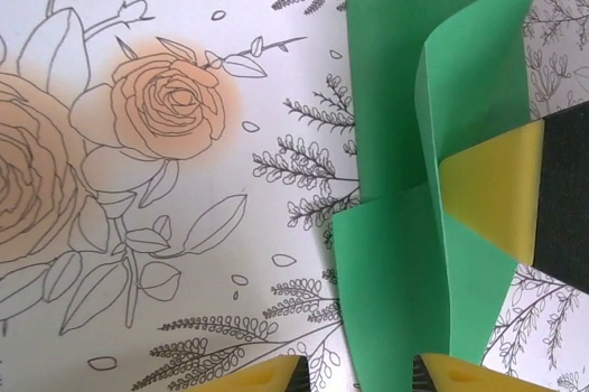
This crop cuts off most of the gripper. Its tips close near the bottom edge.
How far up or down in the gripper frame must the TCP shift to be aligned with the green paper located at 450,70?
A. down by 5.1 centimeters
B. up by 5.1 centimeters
B

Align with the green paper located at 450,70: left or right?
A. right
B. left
A

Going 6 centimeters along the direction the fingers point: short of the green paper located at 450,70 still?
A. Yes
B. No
A

